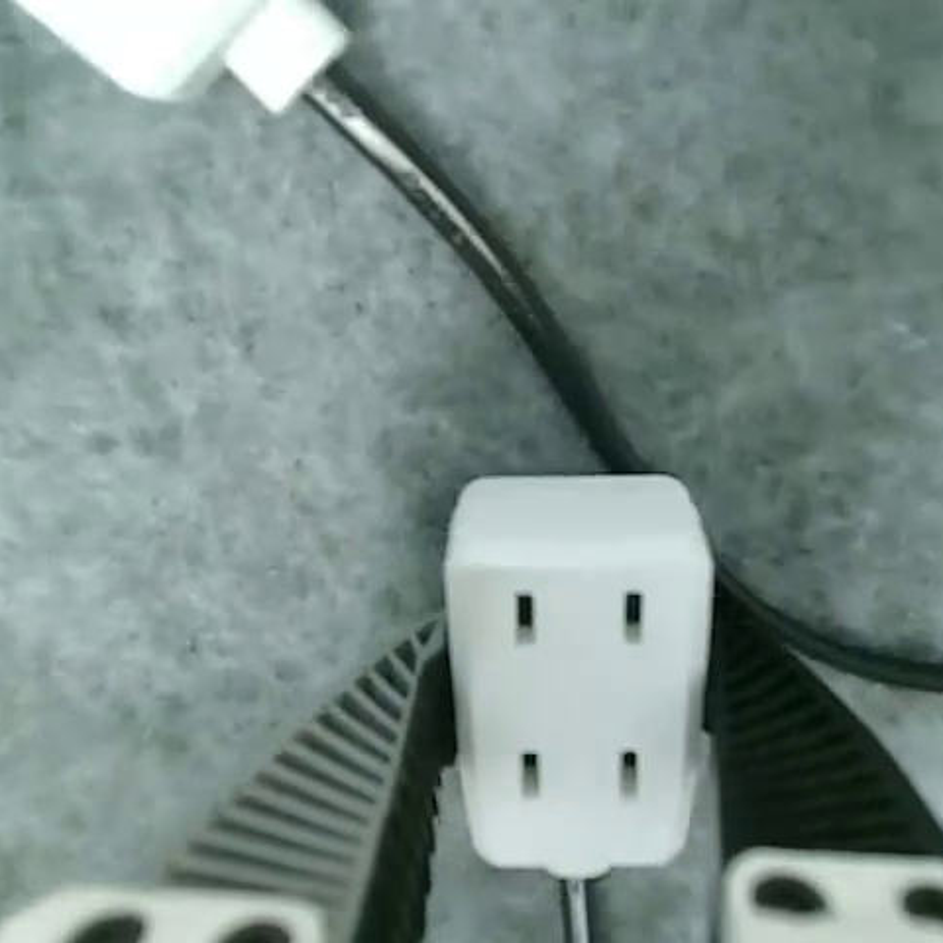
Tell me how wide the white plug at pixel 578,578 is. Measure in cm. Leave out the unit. 2.9
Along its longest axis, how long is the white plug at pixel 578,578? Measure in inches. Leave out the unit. 2.0
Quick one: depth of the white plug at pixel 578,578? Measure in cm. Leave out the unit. 9.6
